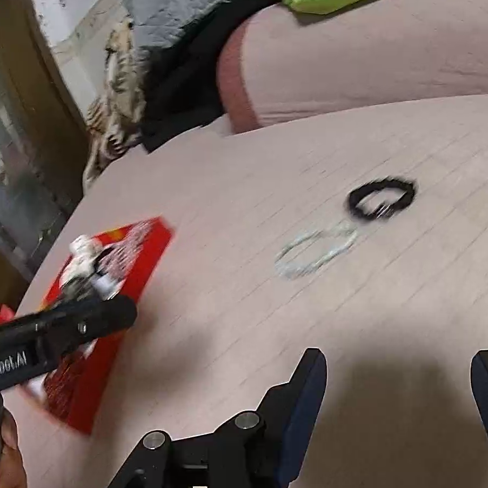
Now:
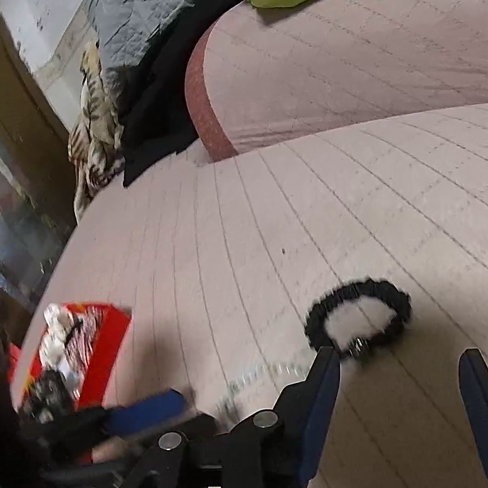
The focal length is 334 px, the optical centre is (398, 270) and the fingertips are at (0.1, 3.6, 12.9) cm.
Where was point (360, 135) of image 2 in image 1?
[367, 116]
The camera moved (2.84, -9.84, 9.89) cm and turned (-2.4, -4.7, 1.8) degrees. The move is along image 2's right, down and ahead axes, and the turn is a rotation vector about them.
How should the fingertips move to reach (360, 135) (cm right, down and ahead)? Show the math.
Match in image 1: (367, 116)
Lens distortion: too large to triangulate
Depth ≈ 32.0 cm
Right of the camera ≈ -3.8 cm
Down from the camera ≈ -13.8 cm
Offset = (right, down, depth) − fingertips = (-3.8, -13.8, 32.0) − (0.1, 3.6, 12.9) = (-3.9, -17.4, 19.1) cm
Between the fingers? no
